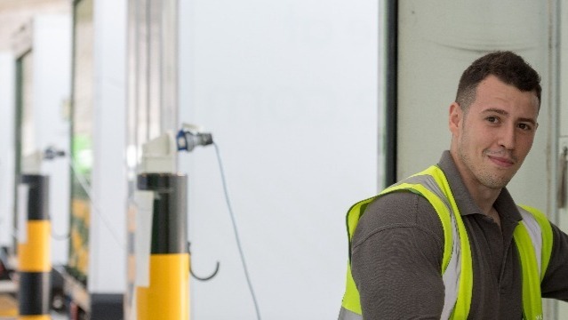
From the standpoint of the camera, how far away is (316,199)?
554cm

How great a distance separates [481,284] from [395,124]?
1.67 m

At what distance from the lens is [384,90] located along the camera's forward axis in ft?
13.5

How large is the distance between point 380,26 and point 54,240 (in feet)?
35.4

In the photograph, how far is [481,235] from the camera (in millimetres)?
2542

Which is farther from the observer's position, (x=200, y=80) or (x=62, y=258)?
(x=62, y=258)

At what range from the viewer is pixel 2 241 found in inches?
787

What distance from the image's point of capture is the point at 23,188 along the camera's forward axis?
9.01 m

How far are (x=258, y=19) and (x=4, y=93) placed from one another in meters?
15.0

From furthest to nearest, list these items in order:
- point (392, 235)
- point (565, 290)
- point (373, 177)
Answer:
point (373, 177)
point (565, 290)
point (392, 235)

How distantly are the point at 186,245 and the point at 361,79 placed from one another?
86cm

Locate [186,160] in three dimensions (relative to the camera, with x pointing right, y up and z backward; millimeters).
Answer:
(-390, -2, -6210)

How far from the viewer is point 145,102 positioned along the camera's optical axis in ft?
22.9

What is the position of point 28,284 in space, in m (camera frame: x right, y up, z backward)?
(-1.46, -0.72, -8.93)

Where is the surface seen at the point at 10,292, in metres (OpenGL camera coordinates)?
(-2.64, -1.28, -14.99)

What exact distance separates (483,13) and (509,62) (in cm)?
134

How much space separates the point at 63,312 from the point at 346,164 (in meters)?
6.92

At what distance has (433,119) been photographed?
13.1 feet

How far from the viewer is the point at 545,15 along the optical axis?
3765 millimetres

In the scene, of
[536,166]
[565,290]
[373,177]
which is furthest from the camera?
[373,177]

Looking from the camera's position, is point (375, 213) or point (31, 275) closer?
point (375, 213)

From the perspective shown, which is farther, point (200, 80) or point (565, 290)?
point (200, 80)

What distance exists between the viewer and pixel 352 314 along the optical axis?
2.46 metres
